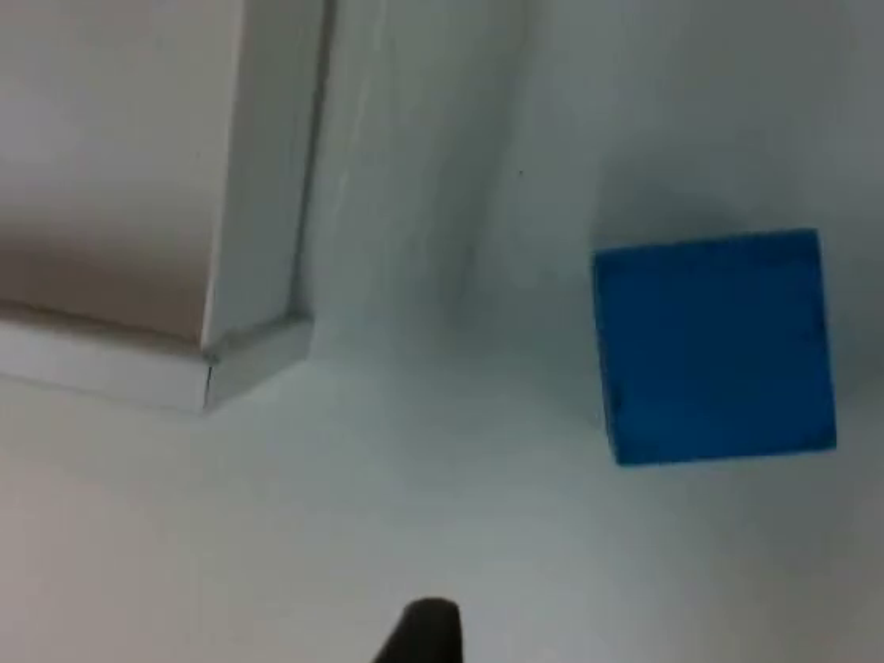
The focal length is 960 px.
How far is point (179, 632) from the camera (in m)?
0.274
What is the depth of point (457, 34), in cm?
25.8
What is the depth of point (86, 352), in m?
0.199
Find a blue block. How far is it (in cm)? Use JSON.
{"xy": [713, 347], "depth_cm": 21.2}
